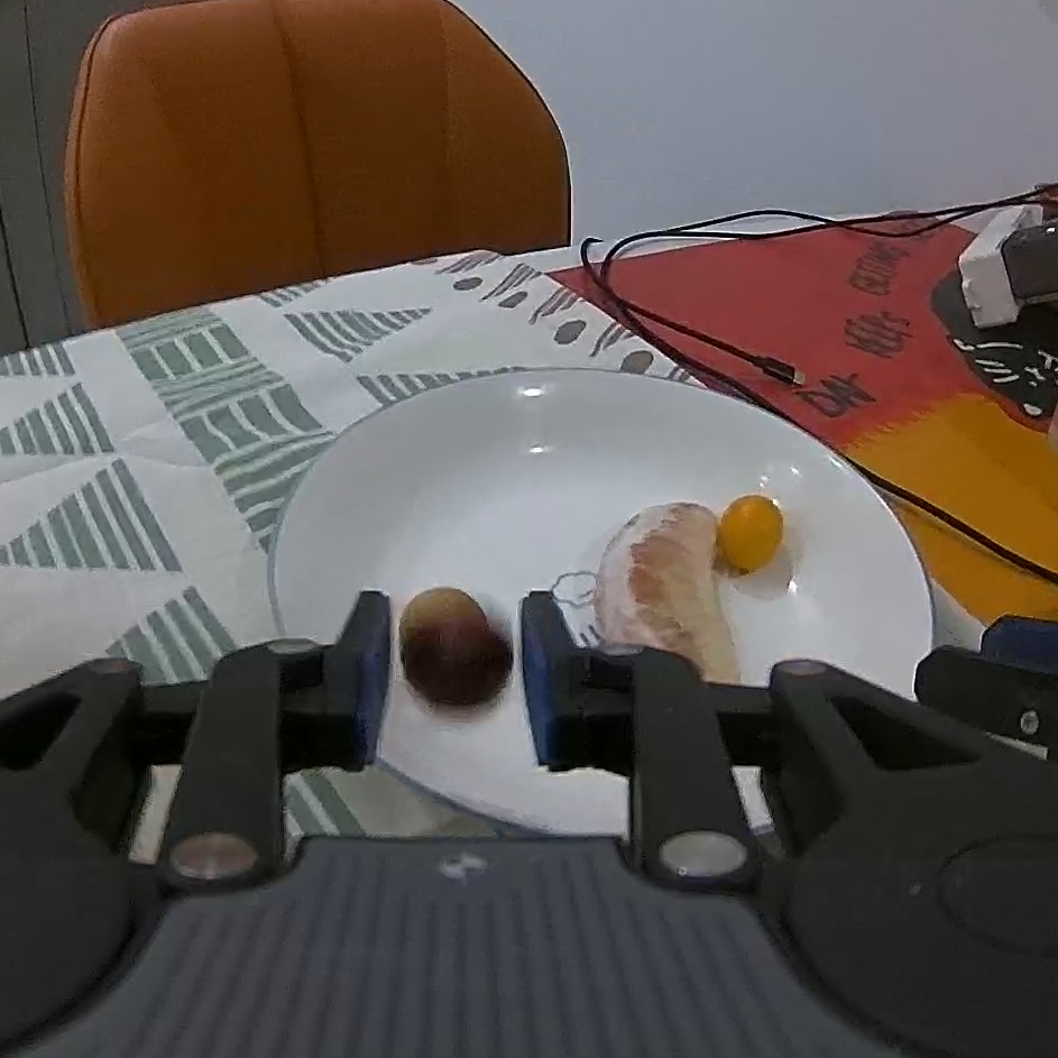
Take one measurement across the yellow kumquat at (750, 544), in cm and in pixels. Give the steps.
Actual size ~ 2.8 cm
Edges: (750, 495), (750, 575)
Size in pixels = 575 - 495 = 80 px
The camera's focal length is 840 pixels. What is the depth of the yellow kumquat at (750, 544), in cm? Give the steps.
Distance from the camera = focal length * actual size / size in pixels = 840 * 2.8 / 80 = 29.4 cm
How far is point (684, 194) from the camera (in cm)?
103.8
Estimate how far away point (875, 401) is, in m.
0.40
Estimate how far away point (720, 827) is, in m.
0.06
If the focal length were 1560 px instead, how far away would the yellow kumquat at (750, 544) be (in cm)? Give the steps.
Distance from the camera = focal length * actual size / size in pixels = 1560 * 2.8 / 80 = 54.6 cm
